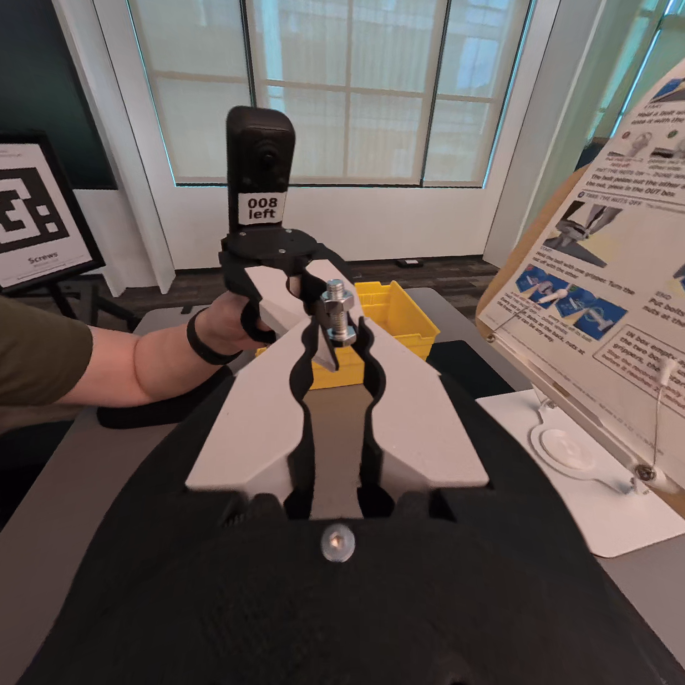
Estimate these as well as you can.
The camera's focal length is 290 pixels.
<question>What depth would a depth sensor at the camera report for the point at x=668, y=529 in cm? Roughly is fine.</question>
<answer>32 cm.</answer>
<question>How far off is the point at x=503, y=450 from whoever took this picture in cm? Roughly is fine.</question>
<answer>7 cm.</answer>
<question>At what distance from the camera does the point at x=483, y=491 appear in cm? Roughly is fine.</question>
<answer>6 cm.</answer>
<question>What's the depth to the point at x=54, y=482 in cm? Roughly is fine.</question>
<answer>35 cm.</answer>
<question>Which is more close to camera, the point at x=398, y=514 or the point at x=569, y=71?</question>
<answer>The point at x=398, y=514.</answer>
<question>How far from the camera would you say the point at x=599, y=140 is in cm? Roughly is fine.</question>
<answer>266 cm.</answer>
<question>The point at x=398, y=514 and the point at x=668, y=529: distance in cm? Roughly is fine.</question>
<answer>47 cm.</answer>
<question>Using depth, how far is the point at x=503, y=450 from the point at x=54, y=482 in cm? Roughly is fine.</question>
<answer>50 cm.</answer>
